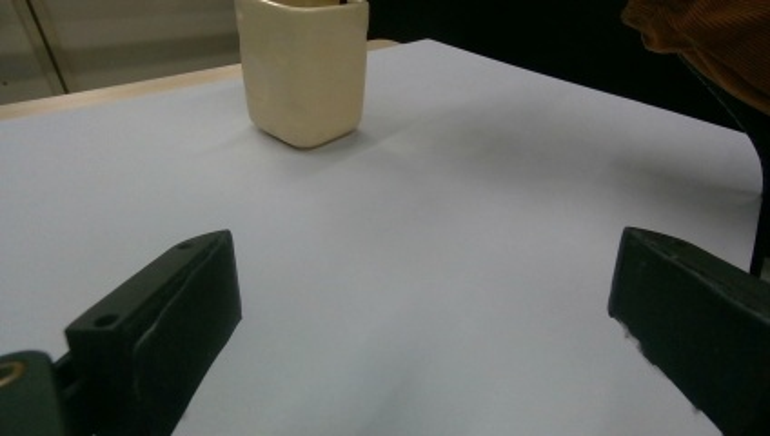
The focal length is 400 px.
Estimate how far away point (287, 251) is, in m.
0.238
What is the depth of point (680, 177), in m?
0.366
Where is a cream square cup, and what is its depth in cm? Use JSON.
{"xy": [304, 35], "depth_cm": 27.4}
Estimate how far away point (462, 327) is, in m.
0.205
